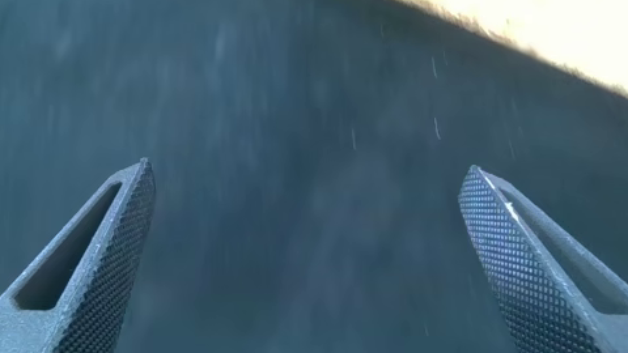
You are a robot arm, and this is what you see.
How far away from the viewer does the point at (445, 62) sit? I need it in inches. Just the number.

11.6

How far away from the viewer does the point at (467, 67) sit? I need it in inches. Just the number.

11.5

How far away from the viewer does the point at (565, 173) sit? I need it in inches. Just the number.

11.0

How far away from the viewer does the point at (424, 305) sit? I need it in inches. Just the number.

10.5

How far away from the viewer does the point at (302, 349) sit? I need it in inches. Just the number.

10.5

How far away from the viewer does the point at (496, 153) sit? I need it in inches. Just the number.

11.1

